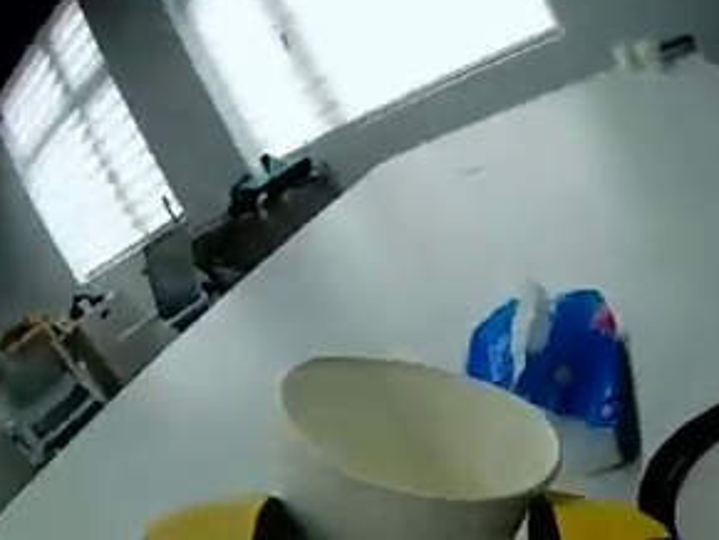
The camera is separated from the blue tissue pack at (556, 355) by 12.2 in.
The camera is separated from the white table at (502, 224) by 27.8 in.
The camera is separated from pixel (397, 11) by 81.4 in.
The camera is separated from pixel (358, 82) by 90.8 in.
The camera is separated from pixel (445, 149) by 57.5 in.
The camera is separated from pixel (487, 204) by 32.2 in.
